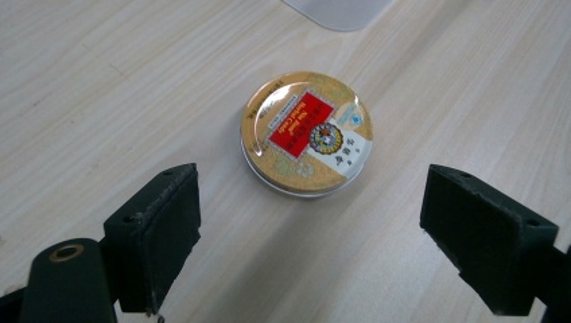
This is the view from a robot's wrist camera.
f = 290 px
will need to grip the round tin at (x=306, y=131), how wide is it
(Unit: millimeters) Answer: I'd estimate 69 millimeters.
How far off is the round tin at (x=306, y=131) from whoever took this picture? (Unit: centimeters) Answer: Maybe 15.3 centimeters.
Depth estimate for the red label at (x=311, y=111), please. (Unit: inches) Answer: Roughly 6.2 inches from the viewpoint.
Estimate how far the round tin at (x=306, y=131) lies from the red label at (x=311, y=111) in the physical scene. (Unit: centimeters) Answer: 1.3 centimeters or so.
